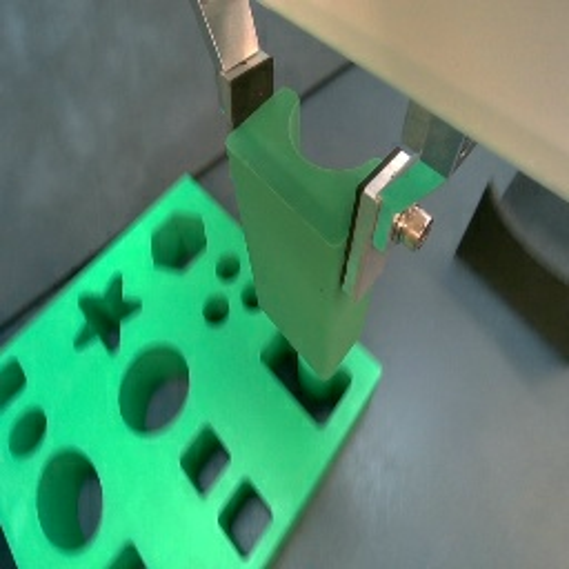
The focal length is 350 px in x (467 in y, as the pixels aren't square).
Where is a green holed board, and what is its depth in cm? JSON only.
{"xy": [170, 305], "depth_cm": 28.0}
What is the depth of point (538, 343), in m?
0.303
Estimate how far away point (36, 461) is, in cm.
23.5
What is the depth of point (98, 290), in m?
0.290
